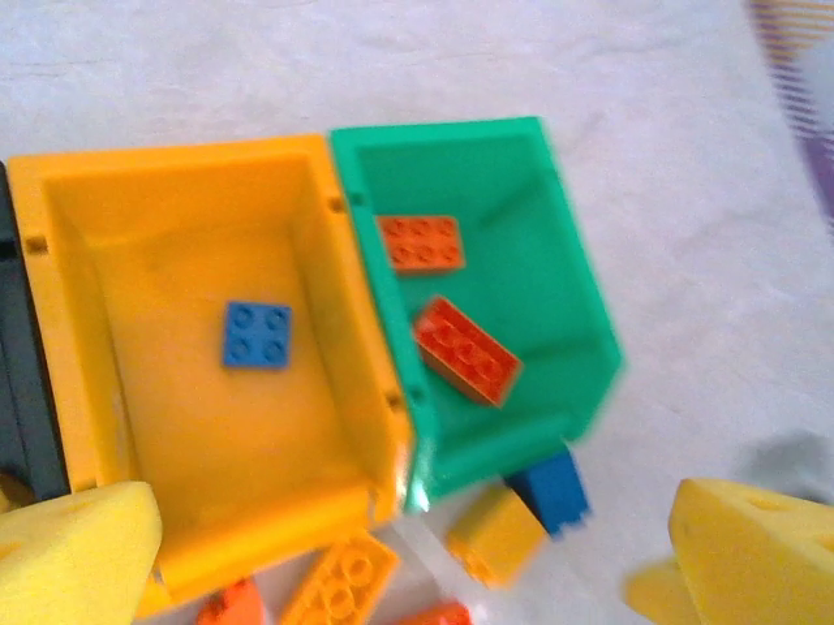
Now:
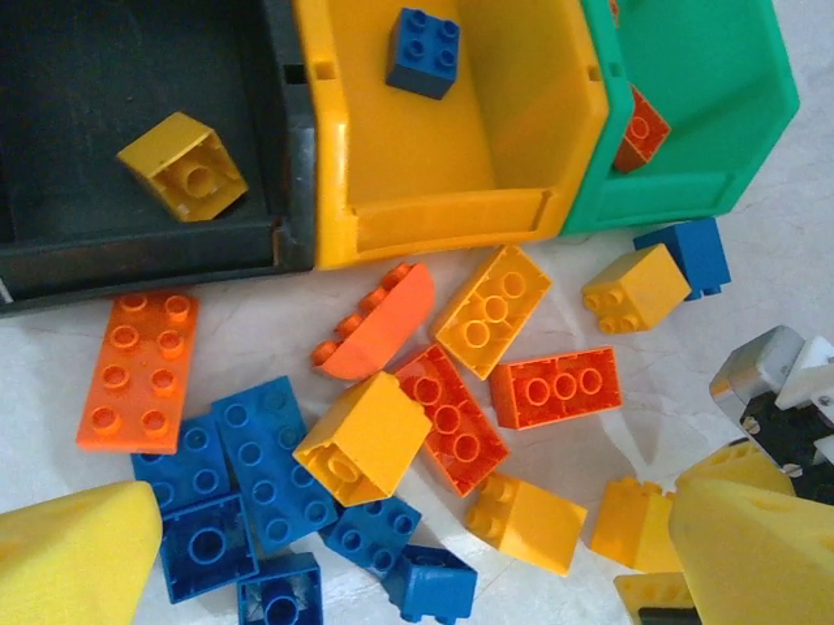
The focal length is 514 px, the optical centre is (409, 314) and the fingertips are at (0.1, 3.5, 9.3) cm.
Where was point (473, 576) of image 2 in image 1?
out of view
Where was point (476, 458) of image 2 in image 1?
out of view
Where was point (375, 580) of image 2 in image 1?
out of view
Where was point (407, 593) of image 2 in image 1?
out of view
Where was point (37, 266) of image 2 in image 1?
out of view
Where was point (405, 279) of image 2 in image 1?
[232, 606]
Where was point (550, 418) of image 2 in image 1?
out of view
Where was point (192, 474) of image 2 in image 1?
out of view
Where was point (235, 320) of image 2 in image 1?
out of view
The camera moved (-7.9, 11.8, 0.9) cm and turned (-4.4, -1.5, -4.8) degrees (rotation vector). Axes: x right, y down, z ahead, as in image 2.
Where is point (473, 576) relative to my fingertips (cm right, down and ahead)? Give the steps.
In image 1: out of view, so can't triangulate
Depth ≈ 21.5 cm
Right of the camera = (x - centre x) * depth / focal length = (473 - 409) * 21.5 / 514 = 2.7 cm
Down from the camera = (y - centre y) * depth / focal length = (576 - 314) * 21.5 / 514 = 11.0 cm
From the fingertips = (right, down, depth) - fingertips = (2.7, 11.0, 21.5) - (0.1, 3.5, 9.3) = (2.6, 7.5, 12.2) cm
Between the fingers? no
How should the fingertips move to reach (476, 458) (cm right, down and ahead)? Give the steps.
In image 1: out of view, so can't triangulate
Depth ≈ 23.6 cm
Right of the camera = (x - centre x) * depth / focal length = (476 - 409) * 23.6 / 514 = 3.1 cm
Down from the camera = (y - centre y) * depth / focal length = (458 - 314) * 23.6 / 514 = 6.6 cm
From the fingertips = (right, down, depth) - fingertips = (3.1, 6.6, 23.6) - (0.1, 3.5, 9.3) = (3.0, 3.1, 14.3) cm
Between the fingers? no
